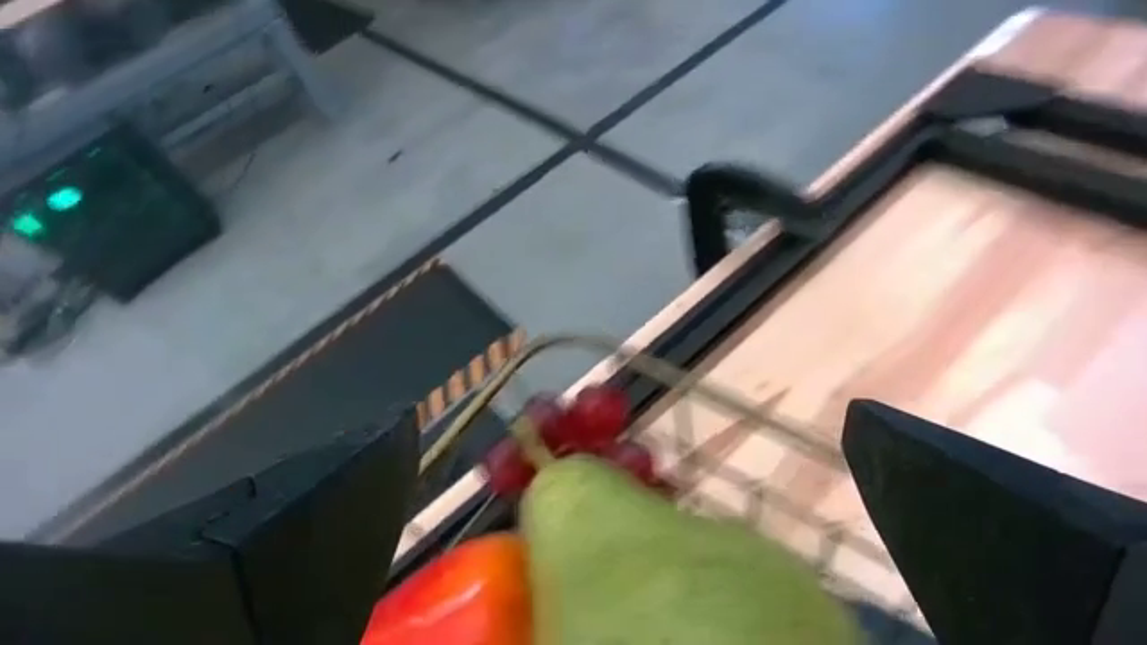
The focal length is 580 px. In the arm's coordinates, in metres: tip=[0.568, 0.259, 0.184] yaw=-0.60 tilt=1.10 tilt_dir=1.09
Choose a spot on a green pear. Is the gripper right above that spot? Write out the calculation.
Green pear: at (664, 572)
Spot straight below the gripper: (659, 516)
Error right in the picture ~ 0.001 m
Error up in the picture ~ -0.015 m
Picture right, in the arm's axes = (cos(yaw), sin(yaw)) = (cos(-0.60), sin(-0.60)) = (0.825, -0.565)
Picture up, in the arm's axes = (-sin(yaw), cos(yaw)) = (0.565, 0.825)
Move = error right * picture right + error up * picture up = 0.001 * (0.825, -0.565) + (-0.015) * (0.565, 0.825) = (-0.008, -0.013) m
Target = tip + move = (0.568, 0.259) + (-0.008, -0.013) = (0.560, 0.246) m
Distance to move = sqrt((-0.008)**2 + (-0.013)**2) = 0.015 m
Lined up (within 0.02 m)? 0.015 < 0.02, so yes
